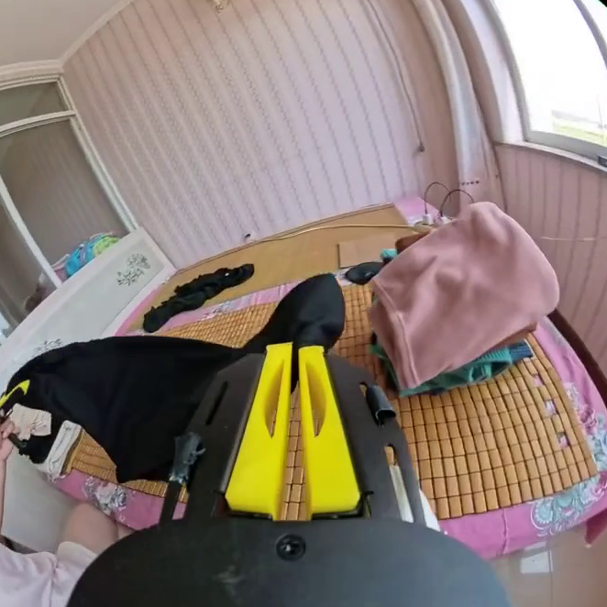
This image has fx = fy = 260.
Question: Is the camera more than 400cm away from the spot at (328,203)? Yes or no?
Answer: no

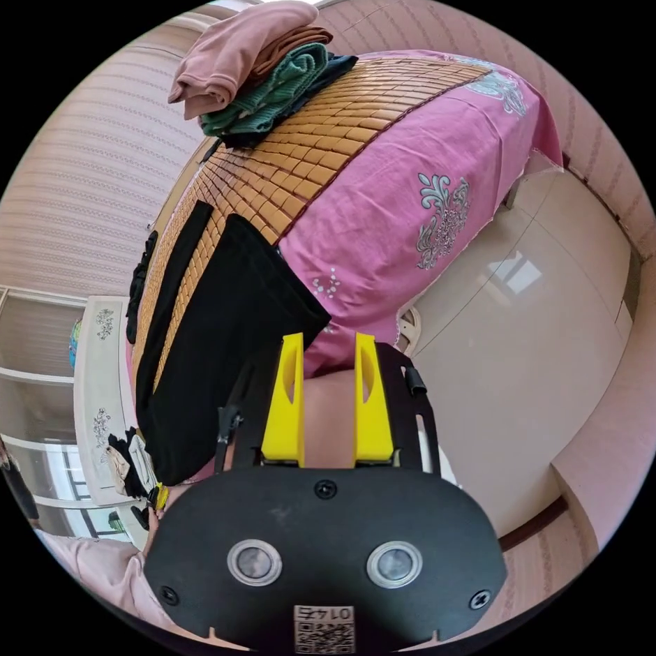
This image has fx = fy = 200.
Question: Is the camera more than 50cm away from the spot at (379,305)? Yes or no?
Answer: no

